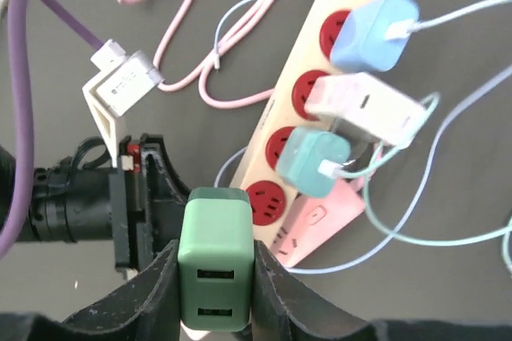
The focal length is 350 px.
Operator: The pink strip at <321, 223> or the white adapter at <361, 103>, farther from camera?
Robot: pink strip
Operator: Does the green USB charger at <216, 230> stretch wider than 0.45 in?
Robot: Yes.
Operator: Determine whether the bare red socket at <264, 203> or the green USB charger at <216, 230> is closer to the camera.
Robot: green USB charger
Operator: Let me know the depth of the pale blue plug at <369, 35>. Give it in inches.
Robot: 8.2
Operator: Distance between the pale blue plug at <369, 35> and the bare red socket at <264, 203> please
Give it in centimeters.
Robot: 13.4
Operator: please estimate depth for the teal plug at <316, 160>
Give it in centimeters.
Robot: 22.3
